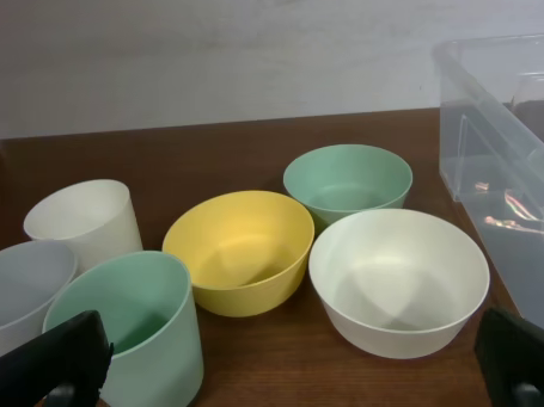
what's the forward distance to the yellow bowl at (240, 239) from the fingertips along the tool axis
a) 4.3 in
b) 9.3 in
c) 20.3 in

b

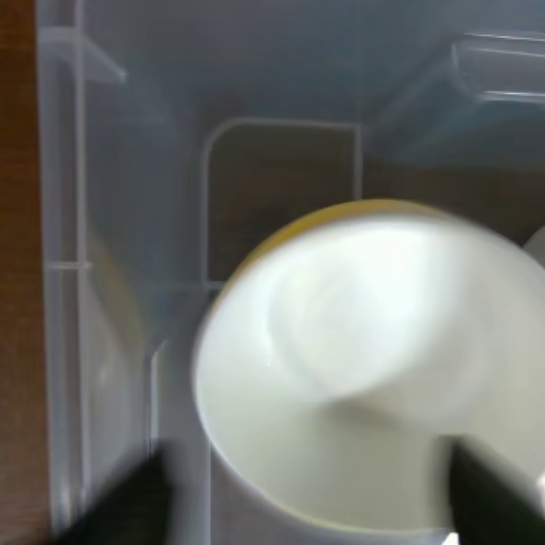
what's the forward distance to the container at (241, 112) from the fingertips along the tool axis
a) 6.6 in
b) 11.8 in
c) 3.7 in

a

